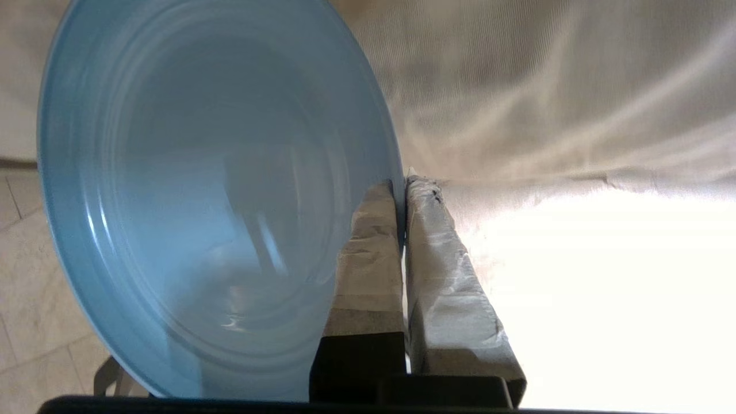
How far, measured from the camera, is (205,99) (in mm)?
179

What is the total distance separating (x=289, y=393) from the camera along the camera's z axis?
181 millimetres

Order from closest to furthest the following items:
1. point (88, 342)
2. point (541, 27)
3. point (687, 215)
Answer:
point (541, 27), point (687, 215), point (88, 342)

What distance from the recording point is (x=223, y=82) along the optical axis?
17.3cm

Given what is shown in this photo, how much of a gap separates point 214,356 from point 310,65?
15.9 cm

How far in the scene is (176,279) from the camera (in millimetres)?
205

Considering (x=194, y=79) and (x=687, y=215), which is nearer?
(x=194, y=79)

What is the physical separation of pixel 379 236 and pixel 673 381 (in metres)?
0.685

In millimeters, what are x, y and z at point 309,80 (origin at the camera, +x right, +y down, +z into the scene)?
(-26, -54, 154)

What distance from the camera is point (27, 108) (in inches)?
9.48

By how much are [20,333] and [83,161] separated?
117.2 centimetres

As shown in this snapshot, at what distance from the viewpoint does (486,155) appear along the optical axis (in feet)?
0.751

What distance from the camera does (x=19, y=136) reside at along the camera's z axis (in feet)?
0.857

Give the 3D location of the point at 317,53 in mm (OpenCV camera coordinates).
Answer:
(-21, -62, 148)

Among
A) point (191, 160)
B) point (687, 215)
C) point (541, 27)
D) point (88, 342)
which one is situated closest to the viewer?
point (541, 27)

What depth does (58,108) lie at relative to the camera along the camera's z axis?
0.183 meters

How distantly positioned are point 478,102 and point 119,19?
175mm

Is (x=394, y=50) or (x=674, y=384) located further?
(x=674, y=384)

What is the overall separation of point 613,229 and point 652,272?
0.084 meters

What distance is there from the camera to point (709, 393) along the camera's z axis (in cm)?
54.0

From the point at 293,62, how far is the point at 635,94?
0.158 meters

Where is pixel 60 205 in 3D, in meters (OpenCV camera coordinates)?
(-0.165, -0.002, 0.194)
